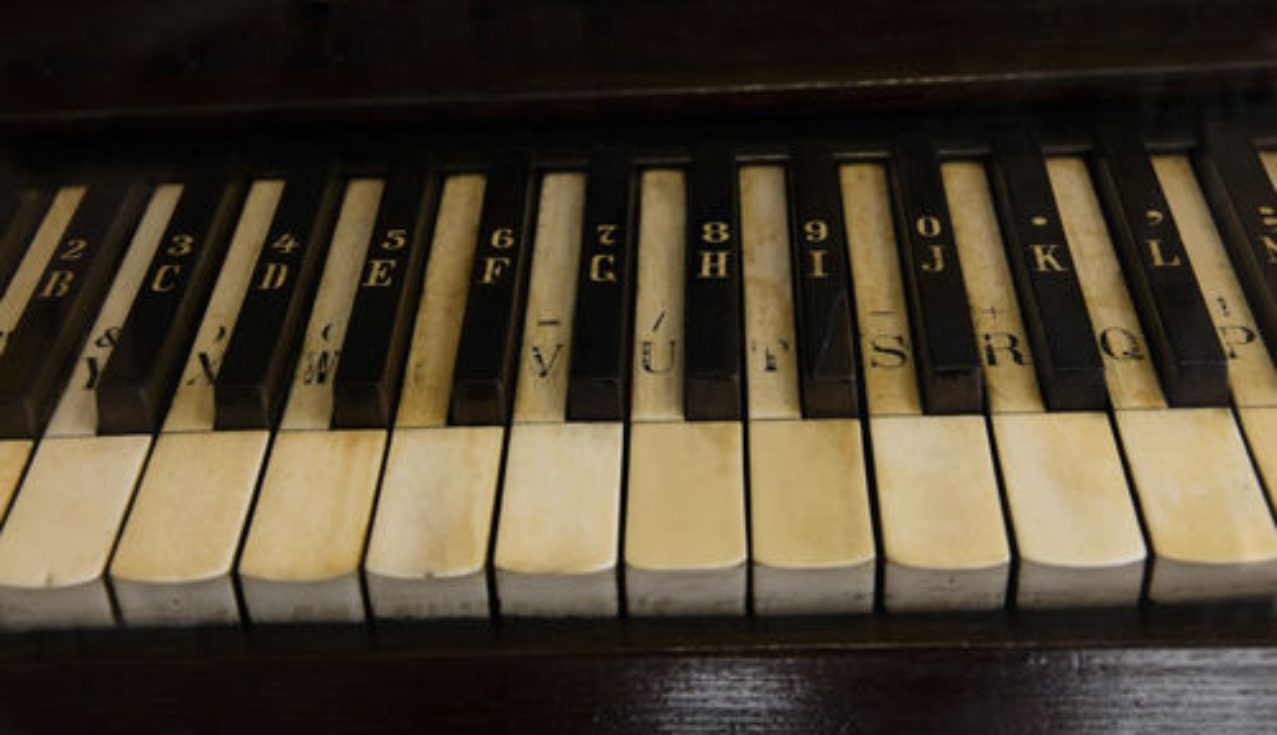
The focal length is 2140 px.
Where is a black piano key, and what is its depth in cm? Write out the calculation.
Location: (1045, 279)
Edges: (1007, 133), (1081, 409)
Size in the image = sqrt((1081 - 1007)^2 + (409 - 133)^2) = 286 px
Real size ≈ 6.2 cm
Distance from the camera = focal length * real size / size in the image = 2140 * 6.2 / 286 = 46.4 cm
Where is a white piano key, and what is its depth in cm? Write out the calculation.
Location: (918, 445)
Edges: (851, 169), (964, 608)
Size in the image = sqrt((964 - 851)^2 + (608 - 169)^2) = 453 px
Real size ≈ 9.1 cm
Distance from the camera = focal length * real size / size in the image = 2140 * 9.1 / 453 = 43.0 cm
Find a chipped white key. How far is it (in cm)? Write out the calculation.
Location: (793, 447)
Edges: (752, 167), (823, 611)
Size in the image = sqrt((823 - 752)^2 + (611 - 167)^2) = 450 px
Real size ≈ 9.1 cm
Distance from the camera = focal length * real size / size in the image = 2140 * 9.1 / 450 = 43.3 cm
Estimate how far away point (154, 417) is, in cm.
45.9
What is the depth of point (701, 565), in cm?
41.5
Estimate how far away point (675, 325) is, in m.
0.472
